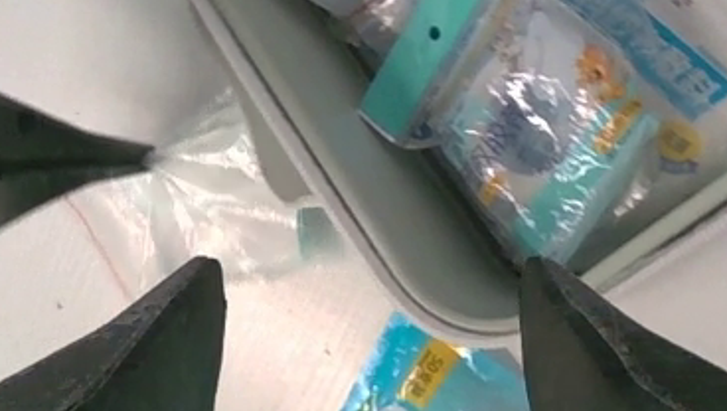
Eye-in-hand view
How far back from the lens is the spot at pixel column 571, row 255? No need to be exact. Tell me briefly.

26 centimeters or so.

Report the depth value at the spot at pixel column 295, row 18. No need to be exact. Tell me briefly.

Maybe 31 centimeters.

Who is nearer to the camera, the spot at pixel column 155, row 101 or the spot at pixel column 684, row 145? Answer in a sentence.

The spot at pixel column 684, row 145 is closest.

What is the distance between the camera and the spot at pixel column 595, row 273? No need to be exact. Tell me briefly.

23 centimeters or so.

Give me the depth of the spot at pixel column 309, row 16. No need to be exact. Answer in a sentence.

The camera is 32 centimeters from the spot at pixel column 309, row 16.

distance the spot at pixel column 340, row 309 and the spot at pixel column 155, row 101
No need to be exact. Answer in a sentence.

I get 13 centimeters.

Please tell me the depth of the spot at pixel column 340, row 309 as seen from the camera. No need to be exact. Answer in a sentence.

Its depth is about 35 centimeters.

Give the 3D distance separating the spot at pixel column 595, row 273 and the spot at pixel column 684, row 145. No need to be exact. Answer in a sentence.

I get 7 centimeters.

